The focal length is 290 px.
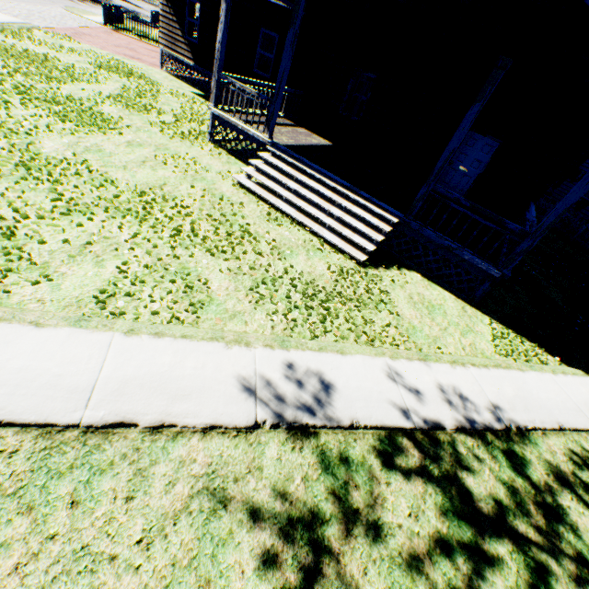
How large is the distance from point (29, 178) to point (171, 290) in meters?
3.99

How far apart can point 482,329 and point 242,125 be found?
8.96 metres

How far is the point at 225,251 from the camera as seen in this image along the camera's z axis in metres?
5.79

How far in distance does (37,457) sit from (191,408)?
1330 millimetres

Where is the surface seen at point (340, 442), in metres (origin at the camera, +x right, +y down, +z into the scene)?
(0.56, 1.79, 3.57)

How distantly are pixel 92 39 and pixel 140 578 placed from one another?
83.5 feet

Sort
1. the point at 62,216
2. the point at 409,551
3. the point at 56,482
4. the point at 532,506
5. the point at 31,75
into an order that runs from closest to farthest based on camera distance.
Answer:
the point at 56,482 → the point at 409,551 → the point at 532,506 → the point at 62,216 → the point at 31,75

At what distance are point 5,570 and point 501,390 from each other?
21.4 ft

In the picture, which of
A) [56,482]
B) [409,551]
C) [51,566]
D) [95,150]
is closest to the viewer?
[51,566]

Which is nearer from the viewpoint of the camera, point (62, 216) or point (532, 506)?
point (532, 506)

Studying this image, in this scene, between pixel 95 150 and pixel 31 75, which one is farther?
pixel 31 75

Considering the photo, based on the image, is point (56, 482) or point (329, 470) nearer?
point (56, 482)

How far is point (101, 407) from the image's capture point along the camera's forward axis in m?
3.04

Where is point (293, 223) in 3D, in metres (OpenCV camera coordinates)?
(-0.04, -1.85, 7.63)

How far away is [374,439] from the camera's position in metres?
3.73

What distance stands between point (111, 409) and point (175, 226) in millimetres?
3791

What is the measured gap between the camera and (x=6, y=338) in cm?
325

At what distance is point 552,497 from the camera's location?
155 inches

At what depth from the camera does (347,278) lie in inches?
258

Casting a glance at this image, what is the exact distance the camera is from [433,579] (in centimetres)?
283

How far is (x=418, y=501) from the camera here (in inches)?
131

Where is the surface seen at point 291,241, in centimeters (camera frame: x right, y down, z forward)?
(-8, -126, 703)

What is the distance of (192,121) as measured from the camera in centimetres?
1161
